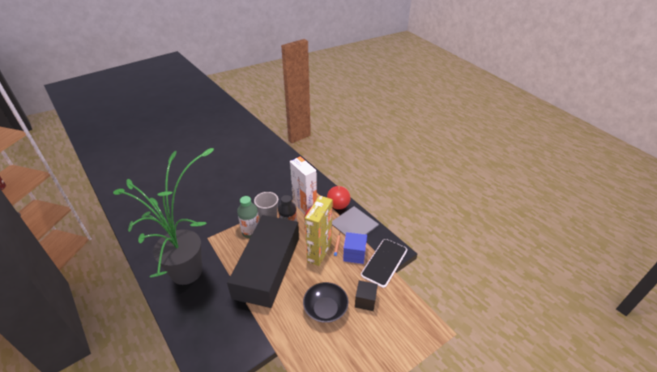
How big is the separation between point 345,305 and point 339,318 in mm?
45

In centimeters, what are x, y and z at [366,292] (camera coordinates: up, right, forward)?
(-26.8, 9.6, 100.1)

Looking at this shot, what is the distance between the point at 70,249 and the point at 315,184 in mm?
1928

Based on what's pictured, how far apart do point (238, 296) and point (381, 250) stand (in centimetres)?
42.0

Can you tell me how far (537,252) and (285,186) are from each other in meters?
1.75

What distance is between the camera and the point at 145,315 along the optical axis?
2042 mm

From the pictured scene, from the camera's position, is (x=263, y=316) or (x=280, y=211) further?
(x=280, y=211)

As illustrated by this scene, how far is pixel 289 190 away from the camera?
1.36m

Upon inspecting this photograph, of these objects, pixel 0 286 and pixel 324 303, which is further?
pixel 0 286

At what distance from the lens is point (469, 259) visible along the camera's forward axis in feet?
7.63

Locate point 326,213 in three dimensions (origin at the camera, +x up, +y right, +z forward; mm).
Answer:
(-73, -7, 1043)

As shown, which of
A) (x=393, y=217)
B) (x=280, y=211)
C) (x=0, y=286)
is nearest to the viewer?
(x=280, y=211)

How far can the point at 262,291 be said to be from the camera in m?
0.98

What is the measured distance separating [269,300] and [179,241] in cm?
28.7

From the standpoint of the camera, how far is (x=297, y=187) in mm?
1232

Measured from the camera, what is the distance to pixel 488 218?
2.58m

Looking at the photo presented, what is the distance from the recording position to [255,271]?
1.01m

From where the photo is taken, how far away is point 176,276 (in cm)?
103.8

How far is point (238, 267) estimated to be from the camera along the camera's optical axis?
1025mm

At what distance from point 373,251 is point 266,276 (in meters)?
0.33

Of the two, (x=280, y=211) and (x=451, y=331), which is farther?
(x=280, y=211)

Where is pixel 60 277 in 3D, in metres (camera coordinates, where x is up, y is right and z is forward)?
(-0.475, -1.391, 2.043)

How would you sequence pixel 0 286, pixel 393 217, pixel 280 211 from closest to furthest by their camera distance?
pixel 280 211 < pixel 0 286 < pixel 393 217
